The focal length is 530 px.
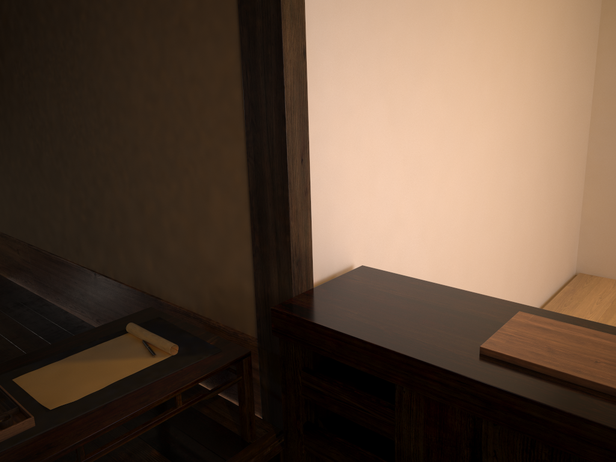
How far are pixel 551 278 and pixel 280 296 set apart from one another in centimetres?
300

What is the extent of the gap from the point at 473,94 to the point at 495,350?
5.31 feet

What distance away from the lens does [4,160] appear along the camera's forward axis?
10.5 ft

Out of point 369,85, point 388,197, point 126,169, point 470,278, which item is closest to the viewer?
point 369,85

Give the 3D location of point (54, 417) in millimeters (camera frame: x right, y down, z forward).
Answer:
(-695, 552, 1461)

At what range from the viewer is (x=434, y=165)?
240 centimetres

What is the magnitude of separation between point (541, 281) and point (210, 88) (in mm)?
3024

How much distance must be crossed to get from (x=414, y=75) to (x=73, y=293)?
2.10m

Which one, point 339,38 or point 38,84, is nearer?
point 339,38

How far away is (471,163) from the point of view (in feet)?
8.85

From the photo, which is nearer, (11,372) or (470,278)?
(11,372)

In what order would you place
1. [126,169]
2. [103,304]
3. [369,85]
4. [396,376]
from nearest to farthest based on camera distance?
[396,376], [369,85], [126,169], [103,304]

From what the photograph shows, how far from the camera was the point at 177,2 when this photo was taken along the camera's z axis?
184 centimetres

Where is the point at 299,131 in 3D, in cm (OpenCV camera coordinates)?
(-3, -26, 165)

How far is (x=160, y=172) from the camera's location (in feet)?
6.97

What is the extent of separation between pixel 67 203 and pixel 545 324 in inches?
91.3

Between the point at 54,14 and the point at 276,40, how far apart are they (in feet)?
4.71

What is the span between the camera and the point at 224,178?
1.87 meters

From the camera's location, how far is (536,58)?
3173 mm

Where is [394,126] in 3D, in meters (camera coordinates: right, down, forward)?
(0.34, -0.36, 2.11)

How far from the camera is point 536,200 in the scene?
11.6ft

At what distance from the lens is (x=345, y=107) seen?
186 centimetres

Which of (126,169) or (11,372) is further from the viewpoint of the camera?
(126,169)
